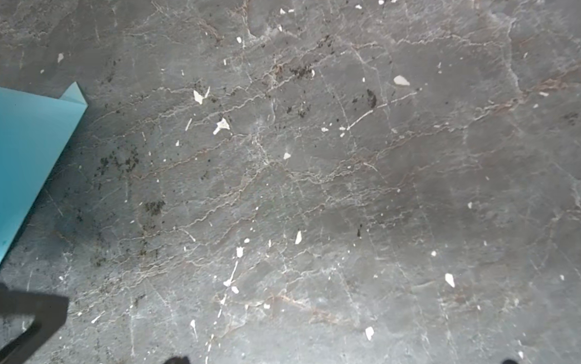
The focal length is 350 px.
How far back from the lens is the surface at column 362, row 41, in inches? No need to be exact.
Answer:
8 in
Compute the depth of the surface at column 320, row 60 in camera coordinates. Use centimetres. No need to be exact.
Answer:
20 cm
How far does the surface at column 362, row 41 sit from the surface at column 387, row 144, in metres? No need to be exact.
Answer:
0.06 m
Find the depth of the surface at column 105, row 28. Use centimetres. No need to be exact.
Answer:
26 cm
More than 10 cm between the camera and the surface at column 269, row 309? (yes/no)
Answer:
yes
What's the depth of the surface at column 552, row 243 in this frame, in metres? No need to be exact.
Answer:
0.16 m
